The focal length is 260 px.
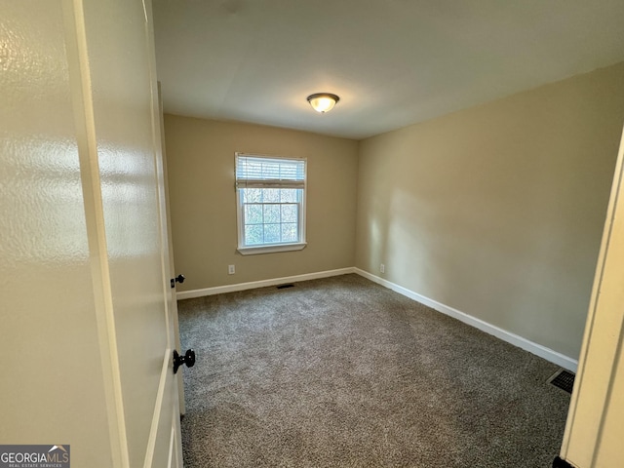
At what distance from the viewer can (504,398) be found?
5.90ft

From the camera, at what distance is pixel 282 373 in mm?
2025

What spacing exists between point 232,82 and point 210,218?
5.80ft

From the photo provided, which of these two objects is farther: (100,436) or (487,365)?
(487,365)

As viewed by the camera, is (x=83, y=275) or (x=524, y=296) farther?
(x=524, y=296)

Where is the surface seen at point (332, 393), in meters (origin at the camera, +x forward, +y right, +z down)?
(1.83, 0.15, 1.10)

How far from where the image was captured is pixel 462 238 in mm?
2873

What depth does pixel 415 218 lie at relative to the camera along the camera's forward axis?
135 inches

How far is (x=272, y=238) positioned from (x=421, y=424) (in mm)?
2853

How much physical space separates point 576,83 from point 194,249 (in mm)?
3999

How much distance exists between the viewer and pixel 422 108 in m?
2.77

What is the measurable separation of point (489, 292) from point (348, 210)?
2344mm

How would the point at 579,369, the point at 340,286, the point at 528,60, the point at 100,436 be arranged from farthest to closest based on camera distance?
the point at 340,286, the point at 528,60, the point at 579,369, the point at 100,436

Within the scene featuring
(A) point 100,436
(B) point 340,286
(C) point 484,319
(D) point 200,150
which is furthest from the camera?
(B) point 340,286

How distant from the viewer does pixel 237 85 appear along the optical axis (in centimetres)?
226

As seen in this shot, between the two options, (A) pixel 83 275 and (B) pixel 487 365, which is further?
(B) pixel 487 365

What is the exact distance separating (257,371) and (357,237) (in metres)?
2.93

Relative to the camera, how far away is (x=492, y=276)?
2617mm

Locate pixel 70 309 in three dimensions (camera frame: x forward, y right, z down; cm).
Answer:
(25, -23, 7)

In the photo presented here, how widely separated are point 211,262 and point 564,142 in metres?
3.78

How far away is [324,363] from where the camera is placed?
2152mm

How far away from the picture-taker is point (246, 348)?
2355mm

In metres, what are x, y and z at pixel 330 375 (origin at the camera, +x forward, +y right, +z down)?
(2.01, 0.14, 1.08)
